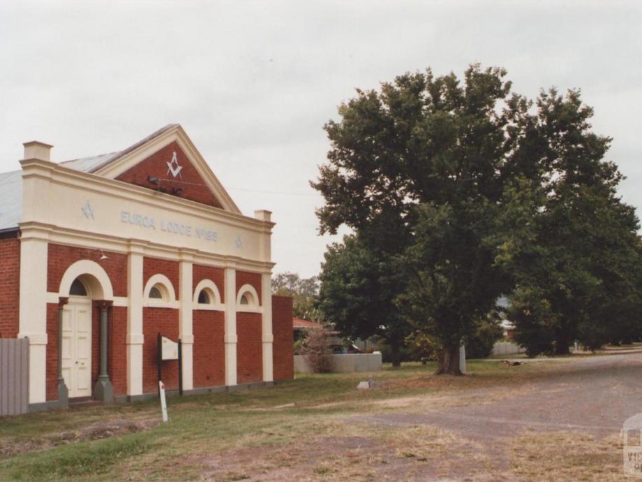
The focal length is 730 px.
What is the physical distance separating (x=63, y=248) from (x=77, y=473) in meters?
10.1

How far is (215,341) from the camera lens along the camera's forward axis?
24.6 meters

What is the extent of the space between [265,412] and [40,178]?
799 cm

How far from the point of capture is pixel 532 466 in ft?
28.3

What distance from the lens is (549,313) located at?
41.0 metres

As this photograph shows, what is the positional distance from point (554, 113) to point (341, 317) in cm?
1802

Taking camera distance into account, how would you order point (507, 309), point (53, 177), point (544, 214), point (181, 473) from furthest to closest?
point (507, 309) > point (544, 214) > point (53, 177) > point (181, 473)

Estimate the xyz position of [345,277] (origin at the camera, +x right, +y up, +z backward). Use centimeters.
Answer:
(132, -200, -3986)

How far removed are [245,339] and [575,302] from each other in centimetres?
1948

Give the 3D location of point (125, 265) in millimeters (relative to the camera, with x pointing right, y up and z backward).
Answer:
(-5571, -705, -20837)

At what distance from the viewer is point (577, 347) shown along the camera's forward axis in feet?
212

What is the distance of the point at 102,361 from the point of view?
19.8m

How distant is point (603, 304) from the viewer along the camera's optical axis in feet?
119

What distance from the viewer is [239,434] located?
12.0 meters

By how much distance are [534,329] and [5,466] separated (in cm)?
4425

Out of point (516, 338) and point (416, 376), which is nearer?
point (416, 376)

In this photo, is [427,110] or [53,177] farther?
[427,110]

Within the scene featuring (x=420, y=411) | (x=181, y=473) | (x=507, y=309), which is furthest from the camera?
(x=507, y=309)

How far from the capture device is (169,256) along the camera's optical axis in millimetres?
22654

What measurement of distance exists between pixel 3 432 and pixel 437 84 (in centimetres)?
1842

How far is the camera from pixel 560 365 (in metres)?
35.1

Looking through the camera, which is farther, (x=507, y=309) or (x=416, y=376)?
(x=507, y=309)

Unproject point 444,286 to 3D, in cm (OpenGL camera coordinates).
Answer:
(463, -168, -2723)
